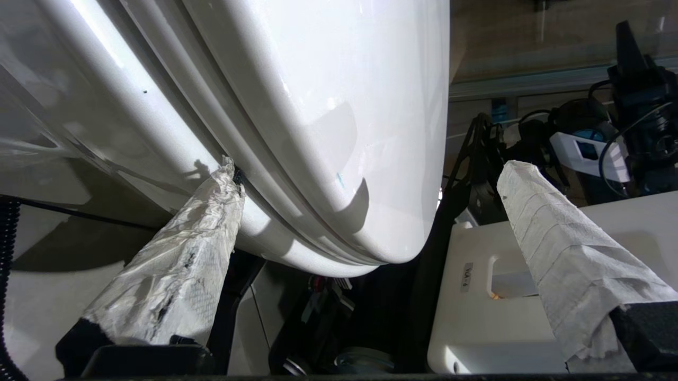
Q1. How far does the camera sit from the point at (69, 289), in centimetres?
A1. 44.9 cm.

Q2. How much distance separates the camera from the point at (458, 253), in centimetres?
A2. 42.8 cm.

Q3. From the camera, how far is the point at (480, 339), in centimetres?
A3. 32.5 cm.

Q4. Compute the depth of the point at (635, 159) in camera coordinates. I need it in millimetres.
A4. 552 mm.

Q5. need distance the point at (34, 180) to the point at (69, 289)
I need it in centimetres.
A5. 14.7 cm.

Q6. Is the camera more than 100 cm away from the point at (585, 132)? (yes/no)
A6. No.

